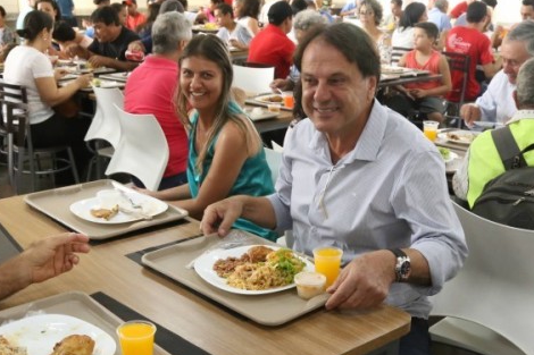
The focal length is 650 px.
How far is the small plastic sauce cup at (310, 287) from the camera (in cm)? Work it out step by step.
Edge pixels: (294, 282), (326, 282)
Physical size ≈ 7.4 cm
Apparent size = 326 - 294 = 32 px
Distance = focal length × physical size / apparent size = 650 × 7.4 / 32 = 150.3 cm
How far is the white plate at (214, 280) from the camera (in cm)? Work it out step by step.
Edge pixels: (186, 266), (313, 266)
Physical size ≈ 31.6 cm
Apparent size = 313 - 186 = 127 px
Distance = focal length × physical size / apparent size = 650 × 31.6 / 127 = 161.7 cm
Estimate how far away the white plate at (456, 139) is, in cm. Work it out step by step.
Edge pixels: (438, 133), (476, 136)
Physical size ≈ 19.0 cm
Apparent size = √((476 - 438)² + (136 - 133)²) = 38 px
Distance = focal length × physical size / apparent size = 650 × 19.0 / 38 = 325.0 cm
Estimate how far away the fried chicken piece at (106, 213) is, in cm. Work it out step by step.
Edge pixels: (90, 213), (119, 208)
Physical size ≈ 8.9 cm
Apparent size = √((119 - 90)² + (213 - 208)²) = 29 px
Distance = focal length × physical size / apparent size = 650 × 8.9 / 29 = 199.5 cm
